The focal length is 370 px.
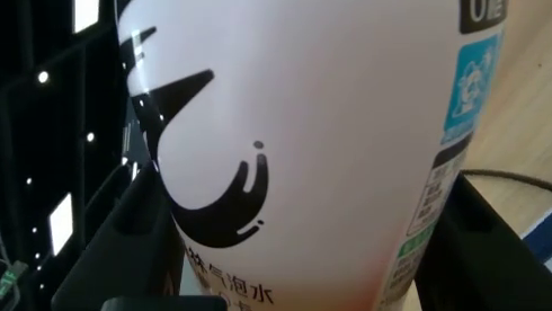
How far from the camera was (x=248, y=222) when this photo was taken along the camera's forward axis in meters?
0.07

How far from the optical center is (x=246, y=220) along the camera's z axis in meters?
0.07

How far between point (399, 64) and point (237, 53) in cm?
2.3

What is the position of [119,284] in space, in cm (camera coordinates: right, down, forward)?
(-2.8, 2.3, 6.7)

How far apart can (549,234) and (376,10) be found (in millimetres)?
143

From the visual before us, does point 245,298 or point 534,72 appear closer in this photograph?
point 245,298

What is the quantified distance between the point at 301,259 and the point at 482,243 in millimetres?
38

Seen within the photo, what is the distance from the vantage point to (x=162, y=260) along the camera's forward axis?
7.7 centimetres

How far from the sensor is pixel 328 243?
0.221 feet

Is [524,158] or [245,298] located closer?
[245,298]

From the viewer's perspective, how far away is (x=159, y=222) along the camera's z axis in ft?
0.27

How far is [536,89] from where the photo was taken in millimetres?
263

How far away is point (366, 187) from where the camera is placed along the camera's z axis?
6.1cm

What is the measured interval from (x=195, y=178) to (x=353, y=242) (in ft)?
0.10

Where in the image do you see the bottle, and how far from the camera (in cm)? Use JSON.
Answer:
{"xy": [322, 104], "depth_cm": 5.3}

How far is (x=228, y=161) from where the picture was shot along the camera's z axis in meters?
0.06

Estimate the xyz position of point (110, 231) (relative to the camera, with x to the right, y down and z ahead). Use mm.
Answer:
(-35, 16, 77)
